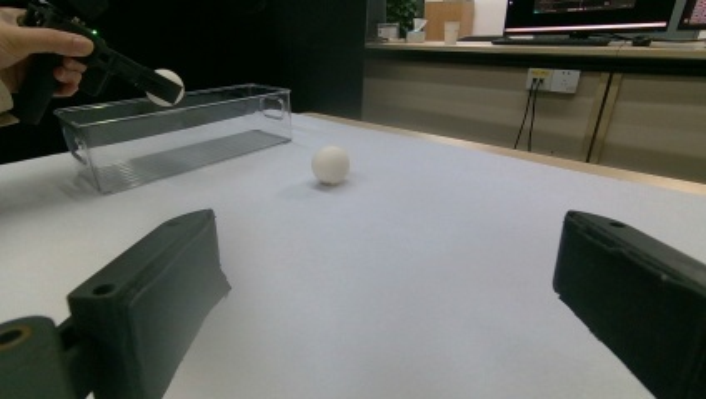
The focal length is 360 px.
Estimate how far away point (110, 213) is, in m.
0.33
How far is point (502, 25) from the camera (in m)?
1.96
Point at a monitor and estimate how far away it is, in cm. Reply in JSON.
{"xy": [580, 19], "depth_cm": 153.4}
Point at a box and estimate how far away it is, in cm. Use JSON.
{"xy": [139, 142], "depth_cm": 36.9}
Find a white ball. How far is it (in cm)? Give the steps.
Pixel: (330, 162)
Edge pixels: (312, 165), (348, 165)
Size in the image = 348 - 312 = 36 px
Real size ≈ 3.7 cm
Distance = focal length · real size / size in the image = 360 · 3.7 / 36 = 37.0 cm
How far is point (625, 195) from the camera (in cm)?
33.8
